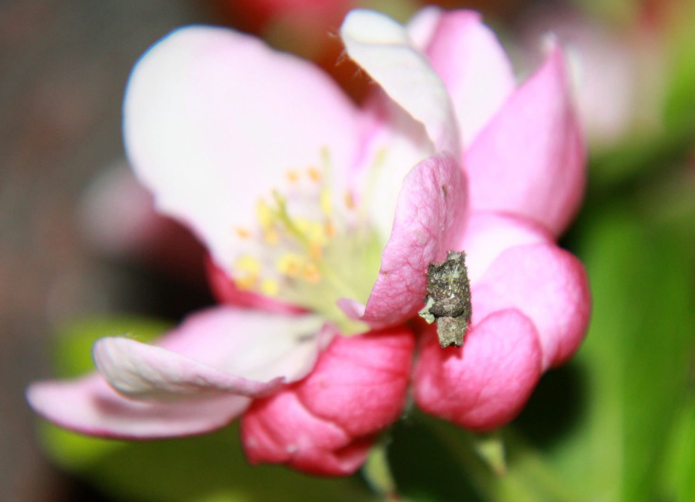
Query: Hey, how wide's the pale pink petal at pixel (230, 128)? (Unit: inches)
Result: 0.7 inches.
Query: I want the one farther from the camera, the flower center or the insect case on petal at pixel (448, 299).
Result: The flower center.
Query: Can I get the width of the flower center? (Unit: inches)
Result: 0.5 inches.
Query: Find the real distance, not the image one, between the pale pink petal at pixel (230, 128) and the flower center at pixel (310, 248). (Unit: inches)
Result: 0.5 inches.
